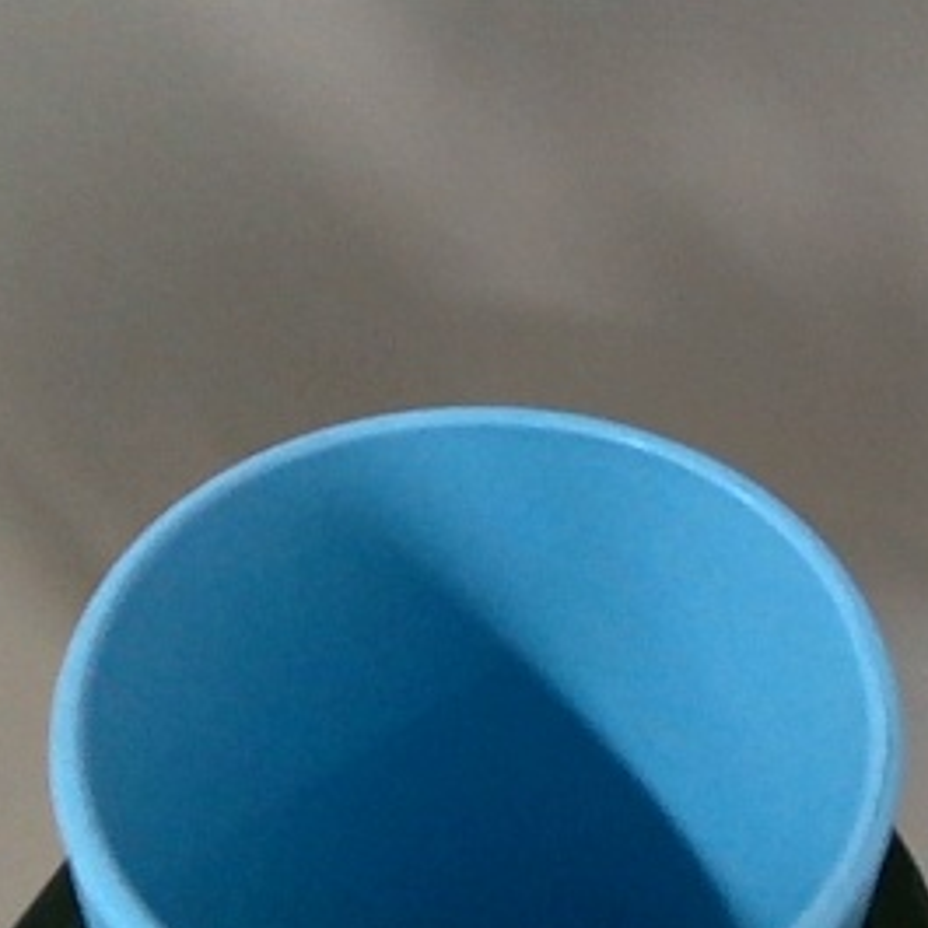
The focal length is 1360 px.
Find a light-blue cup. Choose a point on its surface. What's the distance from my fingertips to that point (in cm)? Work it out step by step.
Where the fingertips would meet: pixel (493, 856), depth ≈ 16.4 cm
Light-blue cup: pixel (478, 726), depth ≈ 17.3 cm
Ahead = object depth - fingertip depth = 17.3 - 16.4 = 0.9 cm
Right of the fingertips ≈ -0.3 cm
Down from the fingertips ≈ -1.3 cm
Distance = √(ahead² + right² + down²) = √(0.9² + (-0.3)² + (-1.3)²) = 1.6 cm
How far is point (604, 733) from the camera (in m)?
0.17
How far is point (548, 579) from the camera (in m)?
0.16
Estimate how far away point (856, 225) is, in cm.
18.9
